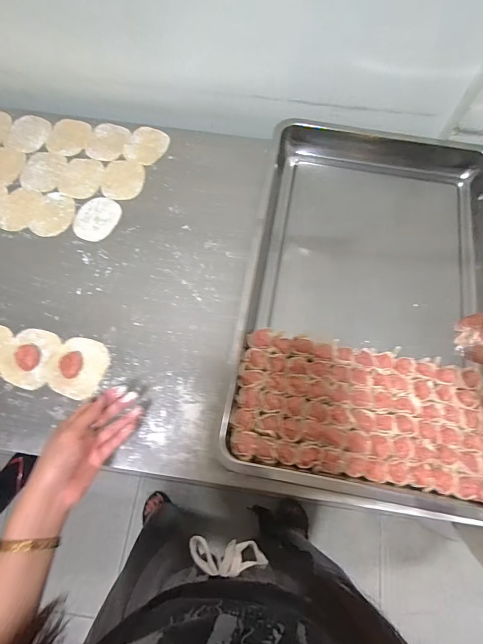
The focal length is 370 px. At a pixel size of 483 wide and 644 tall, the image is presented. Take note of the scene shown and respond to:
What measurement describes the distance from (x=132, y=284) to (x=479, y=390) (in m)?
0.527

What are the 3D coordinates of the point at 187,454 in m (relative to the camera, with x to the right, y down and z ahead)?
(-0.073, 0.180, 0.498)

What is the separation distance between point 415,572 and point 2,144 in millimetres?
1528

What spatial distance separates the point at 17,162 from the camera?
65.4cm

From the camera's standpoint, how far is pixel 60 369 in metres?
0.526

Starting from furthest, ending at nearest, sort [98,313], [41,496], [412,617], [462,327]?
[412,617] > [98,313] > [462,327] > [41,496]

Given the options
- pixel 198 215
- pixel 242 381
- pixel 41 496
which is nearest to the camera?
pixel 41 496

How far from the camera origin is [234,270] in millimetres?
588

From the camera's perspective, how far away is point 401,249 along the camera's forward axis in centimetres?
61.9

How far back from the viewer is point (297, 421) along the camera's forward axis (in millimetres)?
484

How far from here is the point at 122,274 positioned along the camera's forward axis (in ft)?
1.944

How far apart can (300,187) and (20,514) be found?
605 millimetres

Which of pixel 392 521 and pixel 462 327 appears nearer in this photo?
pixel 462 327

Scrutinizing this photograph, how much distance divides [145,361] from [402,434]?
0.369 metres

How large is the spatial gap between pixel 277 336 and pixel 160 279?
0.209 meters

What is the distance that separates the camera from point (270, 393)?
500 millimetres

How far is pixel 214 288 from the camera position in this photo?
1.902 feet

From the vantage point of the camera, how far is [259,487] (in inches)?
19.75

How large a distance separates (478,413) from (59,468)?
0.514m

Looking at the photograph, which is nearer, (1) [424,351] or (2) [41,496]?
(2) [41,496]

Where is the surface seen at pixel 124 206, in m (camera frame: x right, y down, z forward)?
(-0.200, -0.197, 0.630)

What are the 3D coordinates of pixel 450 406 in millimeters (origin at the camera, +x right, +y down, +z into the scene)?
(278, 112, 489)

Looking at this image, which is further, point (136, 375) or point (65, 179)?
point (65, 179)
